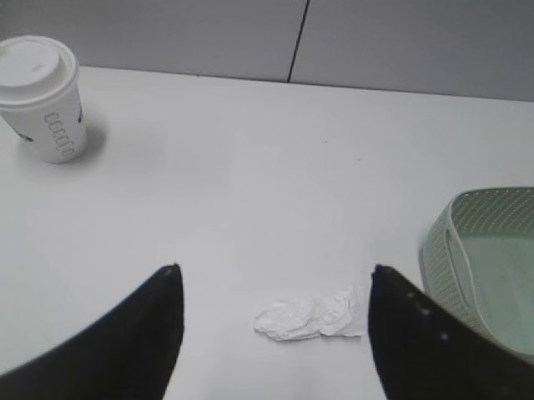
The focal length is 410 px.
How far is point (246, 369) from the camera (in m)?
0.375
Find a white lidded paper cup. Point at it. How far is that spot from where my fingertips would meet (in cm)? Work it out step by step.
Where the fingertips would meet: at (276, 298), depth ~ 12.0 cm
White lidded paper cup: at (43, 98), depth ~ 36.4 cm
Forward = object depth - fingertip depth = 36.4 - 12.0 = 24.4 cm
Right of the fingertips ~ -20.1 cm
Down from the fingertips ~ -11.1 cm
Straight-line distance = sqrt(forward**2 + right**2 + down**2) = sqrt(24.4**2 + (-20.1)**2 + (-11.1)**2) = 33.5 cm
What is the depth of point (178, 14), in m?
0.483
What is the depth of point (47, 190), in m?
0.441
